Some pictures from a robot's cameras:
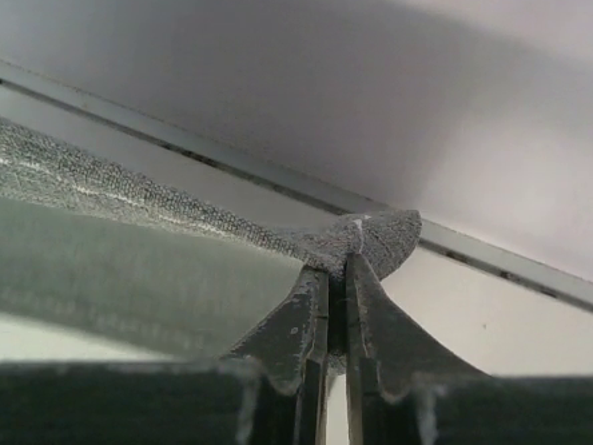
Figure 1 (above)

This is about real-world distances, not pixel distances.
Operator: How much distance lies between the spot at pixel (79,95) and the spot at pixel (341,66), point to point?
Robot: 14.8 in.
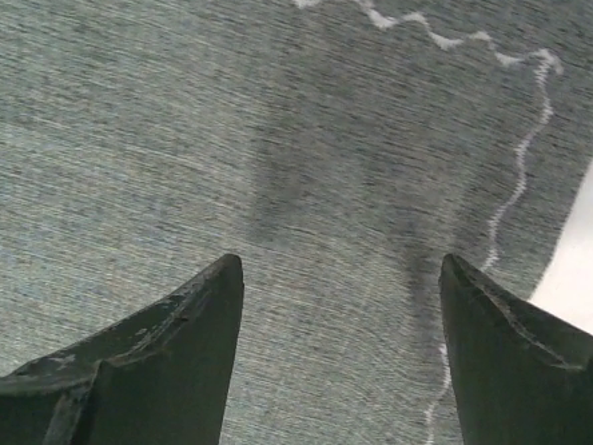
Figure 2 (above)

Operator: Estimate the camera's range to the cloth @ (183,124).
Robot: 5.8 in.
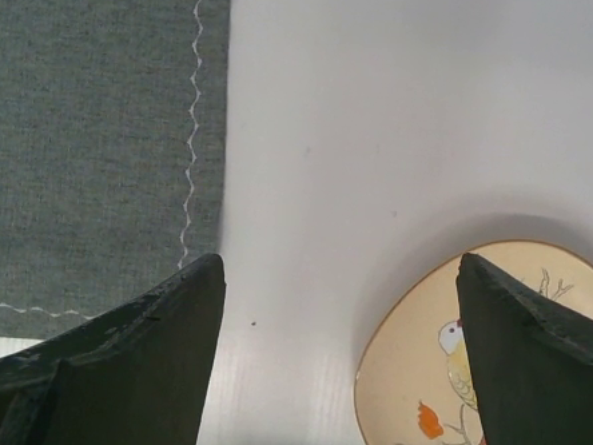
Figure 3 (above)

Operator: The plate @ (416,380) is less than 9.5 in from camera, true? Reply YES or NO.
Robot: NO.
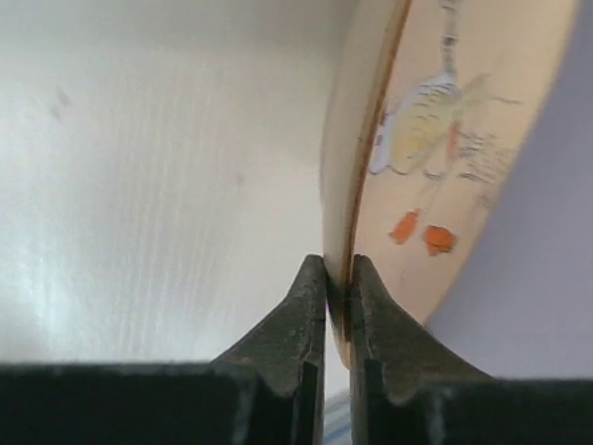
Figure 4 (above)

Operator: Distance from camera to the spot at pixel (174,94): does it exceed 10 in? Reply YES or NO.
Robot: NO.
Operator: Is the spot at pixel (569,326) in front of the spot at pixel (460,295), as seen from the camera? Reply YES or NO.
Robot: YES.
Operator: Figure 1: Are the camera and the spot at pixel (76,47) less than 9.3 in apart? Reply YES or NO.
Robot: NO.
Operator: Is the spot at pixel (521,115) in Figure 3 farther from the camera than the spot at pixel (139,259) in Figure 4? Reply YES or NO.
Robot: YES.
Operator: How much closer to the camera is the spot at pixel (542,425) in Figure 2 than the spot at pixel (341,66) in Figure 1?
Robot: 11.3 in.
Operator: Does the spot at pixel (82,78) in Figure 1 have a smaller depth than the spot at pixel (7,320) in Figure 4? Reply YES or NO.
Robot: NO.
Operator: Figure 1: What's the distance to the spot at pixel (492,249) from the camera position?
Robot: 19.5 in.
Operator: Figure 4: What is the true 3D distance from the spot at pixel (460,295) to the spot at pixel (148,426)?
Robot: 16.3 in.
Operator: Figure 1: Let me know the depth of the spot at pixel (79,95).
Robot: 24.0 in.
